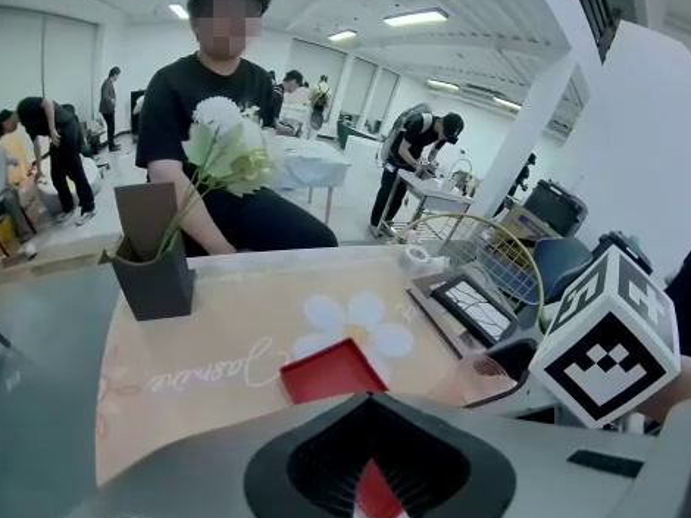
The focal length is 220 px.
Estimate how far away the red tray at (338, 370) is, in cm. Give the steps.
Real size ≈ 10.9 cm
Opposite edges: (280, 377), (368, 364)
Apparent size = √((368 - 280)² + (377 - 364)²) = 89 px
Distance from the camera = focal length × real size / apparent size = 220 × 10.9 / 89 = 26.9 cm
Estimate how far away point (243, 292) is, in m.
0.31
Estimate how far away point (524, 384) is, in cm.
14.2
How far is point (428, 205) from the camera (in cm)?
175.8
